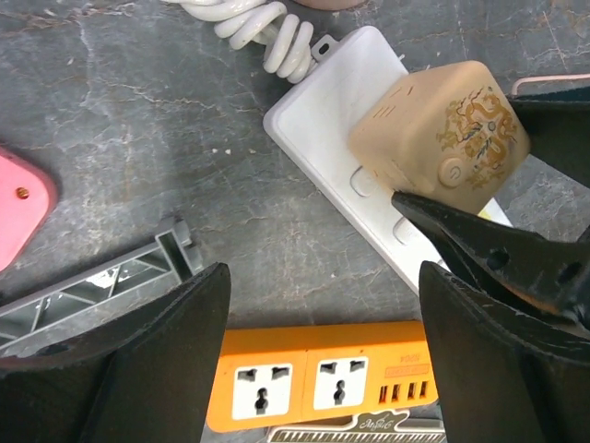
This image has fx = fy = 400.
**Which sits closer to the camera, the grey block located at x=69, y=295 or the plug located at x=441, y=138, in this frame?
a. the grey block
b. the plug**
b

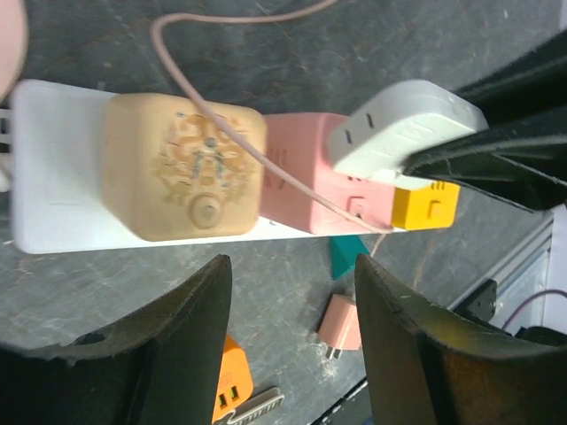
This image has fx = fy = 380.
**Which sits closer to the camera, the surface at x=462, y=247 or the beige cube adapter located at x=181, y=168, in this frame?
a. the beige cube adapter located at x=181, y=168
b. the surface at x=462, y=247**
a

